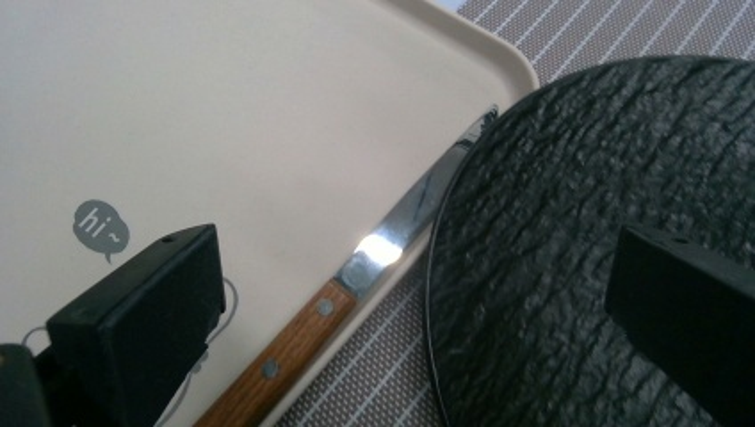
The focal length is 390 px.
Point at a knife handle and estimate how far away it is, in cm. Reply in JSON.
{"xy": [267, 378], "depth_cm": 13.2}
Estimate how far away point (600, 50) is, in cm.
19.3
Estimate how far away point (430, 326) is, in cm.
12.5
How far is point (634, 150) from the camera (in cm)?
15.5
